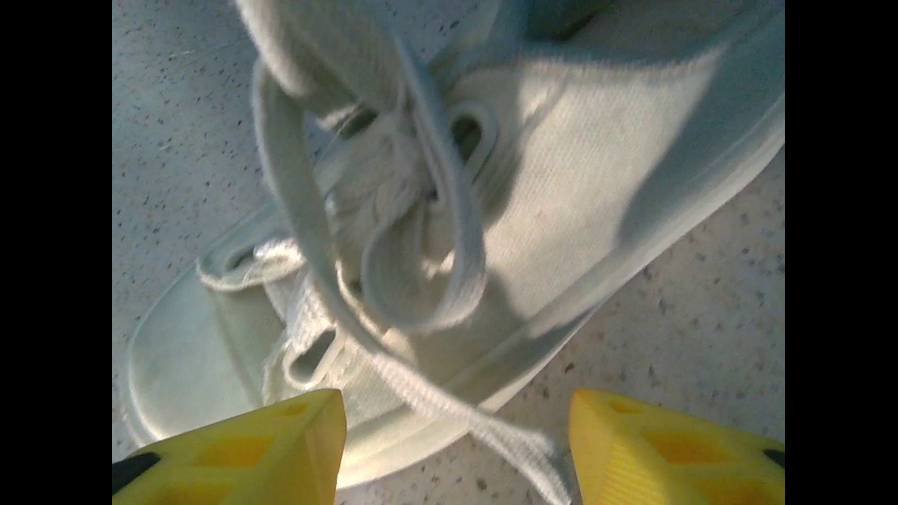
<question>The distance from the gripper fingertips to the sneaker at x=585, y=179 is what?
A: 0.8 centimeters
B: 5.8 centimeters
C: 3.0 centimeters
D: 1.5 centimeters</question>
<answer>B</answer>
